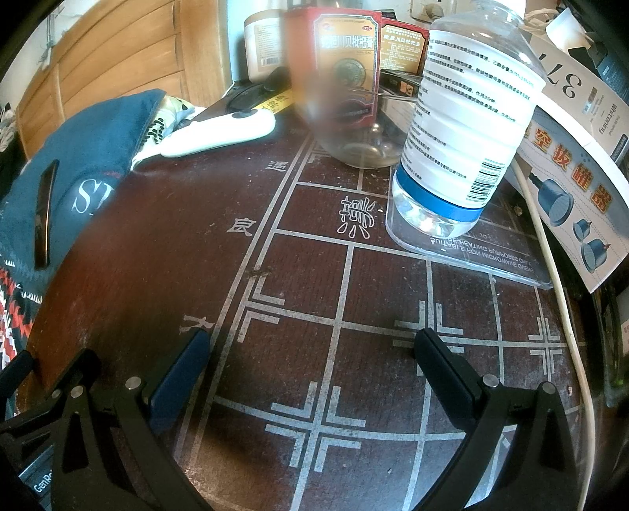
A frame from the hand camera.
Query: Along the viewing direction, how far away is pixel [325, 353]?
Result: about 11.9 cm
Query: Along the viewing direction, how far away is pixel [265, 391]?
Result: about 10.7 cm
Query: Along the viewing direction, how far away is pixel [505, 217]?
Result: about 18.0 cm
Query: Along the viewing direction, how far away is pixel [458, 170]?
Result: about 11.2 cm
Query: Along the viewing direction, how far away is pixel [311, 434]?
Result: about 9.4 cm
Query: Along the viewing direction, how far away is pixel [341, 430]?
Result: about 9.5 cm
